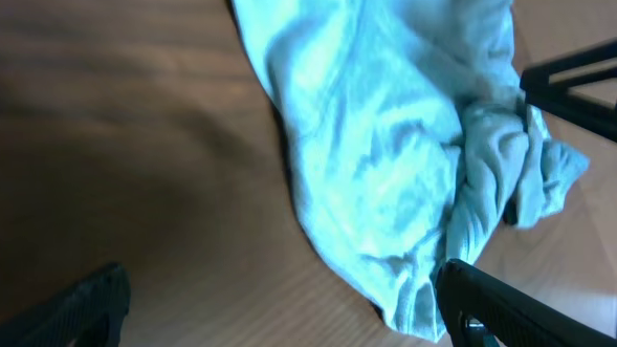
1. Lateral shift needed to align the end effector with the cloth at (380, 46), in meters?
0.074 m right
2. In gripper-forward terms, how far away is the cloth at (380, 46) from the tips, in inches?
roughly 8.0 in
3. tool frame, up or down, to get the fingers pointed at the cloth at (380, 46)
up
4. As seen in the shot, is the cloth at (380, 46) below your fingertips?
no
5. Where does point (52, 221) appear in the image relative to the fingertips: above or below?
above
